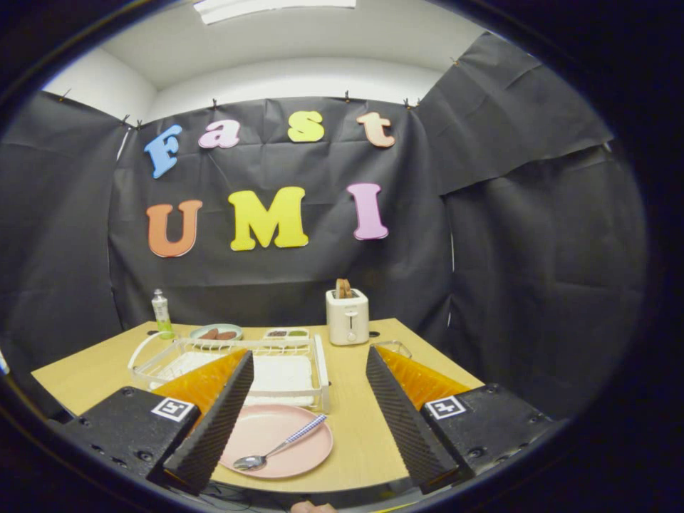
(1) Which of the green dish at 216,332 or the small bottle at 160,313 is the shorter distance from the camera? Format: JSON
Solution: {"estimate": "small bottle"}
(2) What is the distance between the camera and the white toaster at 348,315? Report lengths in cm. Format: JSON
Solution: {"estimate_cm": 65.6}
(3) Range to the wooden table at 358,420? Report lengths in cm. Format: JSON
Solution: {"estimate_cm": 29.8}
